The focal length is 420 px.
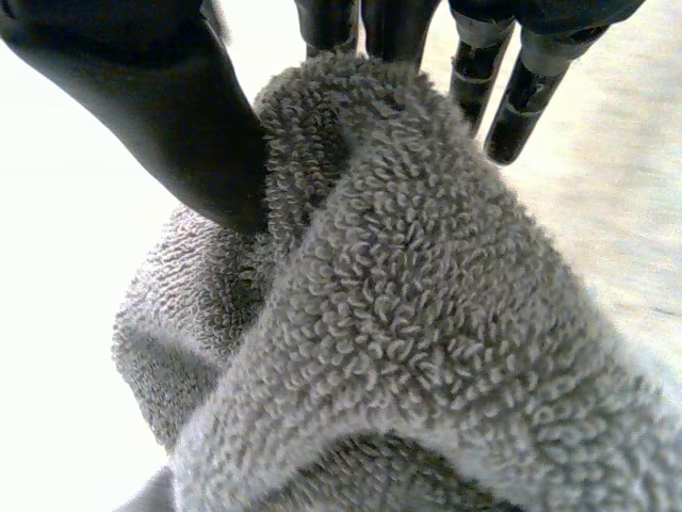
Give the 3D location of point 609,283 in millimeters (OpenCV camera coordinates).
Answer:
(354, 40, 542)

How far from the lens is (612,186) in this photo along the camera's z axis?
54.4 cm

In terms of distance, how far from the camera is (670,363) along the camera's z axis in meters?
0.494

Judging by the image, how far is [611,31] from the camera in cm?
55.1

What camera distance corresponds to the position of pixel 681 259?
0.491m

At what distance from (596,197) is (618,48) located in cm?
19.6

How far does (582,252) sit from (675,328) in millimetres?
134

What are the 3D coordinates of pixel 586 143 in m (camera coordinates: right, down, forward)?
(0.340, -0.148, 0.567)

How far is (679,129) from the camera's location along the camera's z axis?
0.498 metres

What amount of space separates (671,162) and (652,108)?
0.241ft

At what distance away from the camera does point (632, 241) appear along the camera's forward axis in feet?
1.726

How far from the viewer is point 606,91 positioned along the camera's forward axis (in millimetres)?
552

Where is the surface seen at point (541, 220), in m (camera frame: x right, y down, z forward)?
(0.296, -0.047, 0.605)

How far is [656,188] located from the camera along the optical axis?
510 millimetres

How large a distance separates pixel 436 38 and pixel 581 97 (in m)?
0.284

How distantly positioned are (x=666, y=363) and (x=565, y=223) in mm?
207

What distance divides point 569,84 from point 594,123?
68mm

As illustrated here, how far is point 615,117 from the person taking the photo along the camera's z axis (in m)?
0.544
